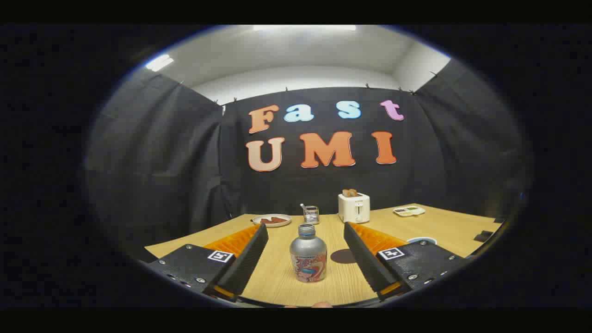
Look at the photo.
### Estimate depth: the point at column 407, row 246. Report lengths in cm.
The camera is 6.1 centimetres from the point at column 407, row 246.

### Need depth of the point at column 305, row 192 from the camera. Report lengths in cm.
Roughly 83.1 centimetres from the viewpoint.

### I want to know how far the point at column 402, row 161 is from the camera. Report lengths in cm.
Looks like 74.8 centimetres.

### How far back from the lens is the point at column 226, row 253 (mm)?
Maybe 68 millimetres.

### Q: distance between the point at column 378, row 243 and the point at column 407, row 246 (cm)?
Estimated: 2.5 centimetres.

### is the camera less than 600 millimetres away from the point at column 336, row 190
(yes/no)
no

